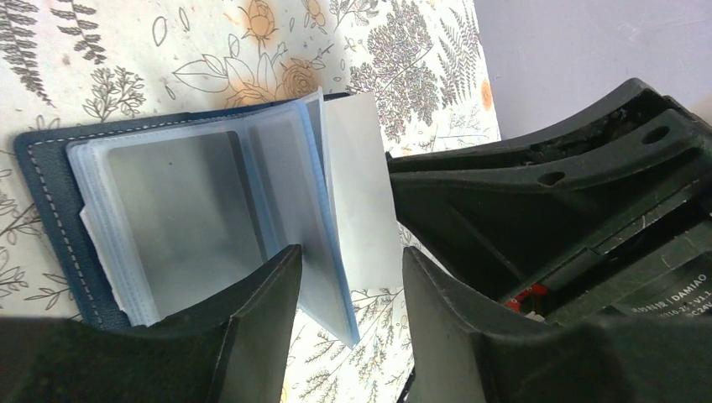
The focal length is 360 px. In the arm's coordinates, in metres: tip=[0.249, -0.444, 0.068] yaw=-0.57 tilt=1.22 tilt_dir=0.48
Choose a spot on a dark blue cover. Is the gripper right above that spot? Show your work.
Dark blue cover: pixel (40, 146)
Spot straight below the gripper: (267, 246)
Gap right in the image ~ -0.090 m
Gap up in the image ~ 0.034 m
Image right, in the arm's axes = (cos(yaw), sin(yaw)) = (cos(-0.57), sin(-0.57)) = (0.842, -0.540)
Image up, in the arm's axes = (-sin(yaw), cos(yaw)) = (0.540, 0.842)
Move = gap right * image right + gap up * image up = -0.090 * (0.842, -0.540) + 0.034 * (0.540, 0.842) = (-0.057, 0.077) m
New position = tip + move = (0.249, -0.444) + (-0.057, 0.077) = (0.192, -0.367) m
Distance to move = sqrt((-0.057)**2 + 0.077**2) = 0.096 m
Lined up (within 0.02 m)? 0.096 >= 0.02, so no
